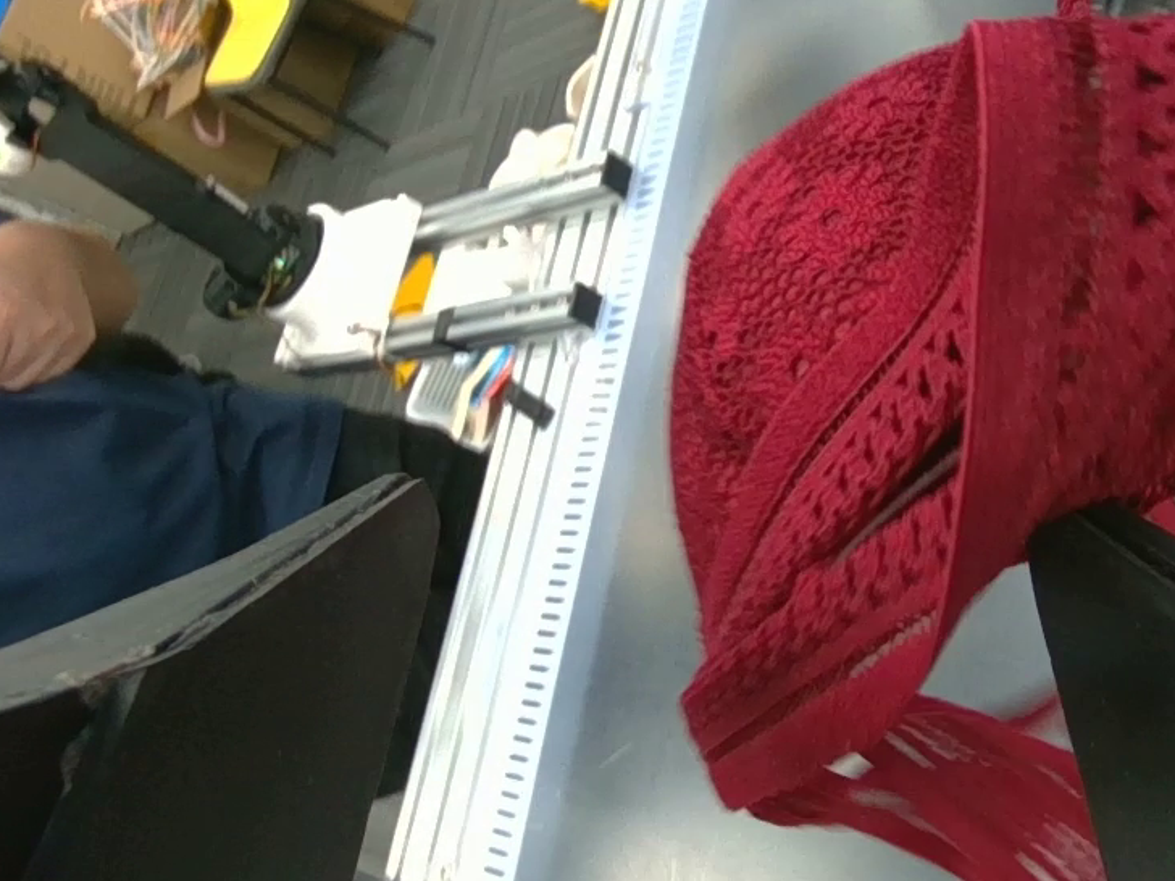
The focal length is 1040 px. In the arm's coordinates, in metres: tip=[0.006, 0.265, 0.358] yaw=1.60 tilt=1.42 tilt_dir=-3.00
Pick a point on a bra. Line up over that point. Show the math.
Bra: at (920, 333)
Where the gripper would land: (723, 496)
Offset right in the image ≈ 0.046 m
Offset up in the image ≈ -0.002 m
Image right, in the arm's axes = (cos(yaw), sin(yaw)) = (cos(1.60), sin(1.60)) = (-0.029, 1.000)
Image up, in the arm's axes = (-sin(yaw), cos(yaw)) = (-1.000, -0.029)
Move = offset right * image right + offset up * image up = 0.046 * (-0.029, 1.000) + (-0.002) * (-1.000, -0.029) = (0.001, 0.046) m
Goal = tip + move = (0.006, 0.265) + (0.001, 0.046) = (0.007, 0.311) m
Length of the move = sqrt(0.001^2 + 0.046^2) = 0.046 m
Lined up before moving (within 0.02 m)? 0.046 >= 0.02, so no
